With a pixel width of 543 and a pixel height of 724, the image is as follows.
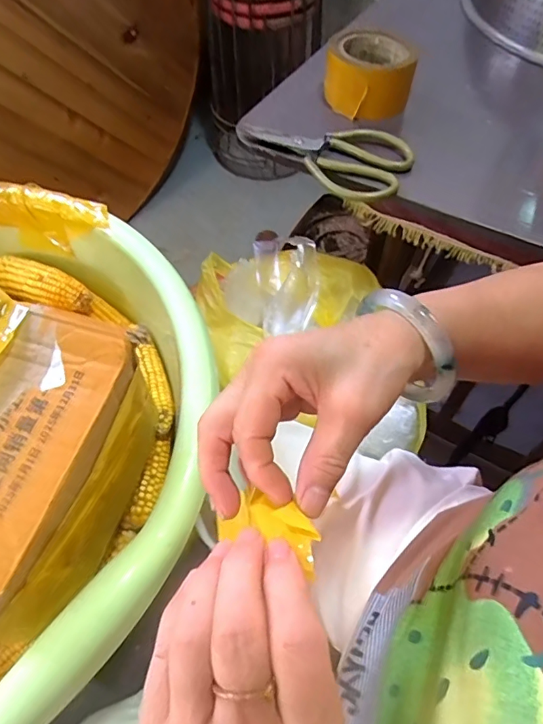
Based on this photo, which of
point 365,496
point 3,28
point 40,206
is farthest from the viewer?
point 3,28

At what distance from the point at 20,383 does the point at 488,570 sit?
0.328m

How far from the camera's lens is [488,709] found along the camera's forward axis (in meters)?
0.177

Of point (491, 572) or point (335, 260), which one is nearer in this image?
point (491, 572)

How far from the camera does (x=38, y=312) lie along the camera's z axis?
38.2 centimetres

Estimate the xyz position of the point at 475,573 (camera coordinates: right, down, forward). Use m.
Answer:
(0.092, 0.096, 0.220)

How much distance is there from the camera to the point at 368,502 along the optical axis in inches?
17.63

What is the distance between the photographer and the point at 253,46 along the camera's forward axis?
131.3 centimetres

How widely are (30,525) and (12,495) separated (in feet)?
0.081

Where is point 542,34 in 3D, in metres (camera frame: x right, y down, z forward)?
(0.373, -0.450, 0.668)

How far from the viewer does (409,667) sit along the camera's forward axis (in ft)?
0.811

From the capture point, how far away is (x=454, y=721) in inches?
7.49

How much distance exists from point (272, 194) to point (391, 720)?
4.800ft

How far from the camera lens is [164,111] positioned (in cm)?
142.7

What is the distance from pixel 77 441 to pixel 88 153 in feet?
3.827

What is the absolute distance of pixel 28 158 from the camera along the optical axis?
1170mm

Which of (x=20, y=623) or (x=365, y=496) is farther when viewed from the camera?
(x=365, y=496)

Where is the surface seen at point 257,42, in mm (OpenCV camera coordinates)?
(-38, -858, 1304)

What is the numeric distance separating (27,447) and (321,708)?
0.260 meters

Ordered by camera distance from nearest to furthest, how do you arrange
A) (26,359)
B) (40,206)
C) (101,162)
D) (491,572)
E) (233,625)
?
(233,625) → (491,572) → (26,359) → (40,206) → (101,162)

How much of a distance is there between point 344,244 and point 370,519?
40.90 inches

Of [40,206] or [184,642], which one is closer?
[184,642]

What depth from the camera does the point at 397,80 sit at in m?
0.571
